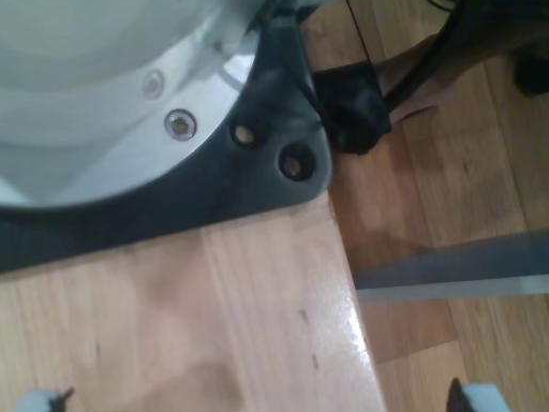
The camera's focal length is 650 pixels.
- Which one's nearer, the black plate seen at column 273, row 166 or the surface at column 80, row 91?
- The surface at column 80, row 91.
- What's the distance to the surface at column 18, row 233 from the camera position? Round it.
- Roughly 16 centimetres.
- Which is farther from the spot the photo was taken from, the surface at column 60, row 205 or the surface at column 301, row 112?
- The surface at column 301, row 112.
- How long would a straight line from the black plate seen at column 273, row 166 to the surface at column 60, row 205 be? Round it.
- Roughly 6 centimetres.
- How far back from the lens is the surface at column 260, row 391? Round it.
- Roughly 19 centimetres.
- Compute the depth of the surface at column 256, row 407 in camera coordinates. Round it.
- Roughly 19 centimetres.
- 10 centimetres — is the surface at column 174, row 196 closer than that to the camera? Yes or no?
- No.
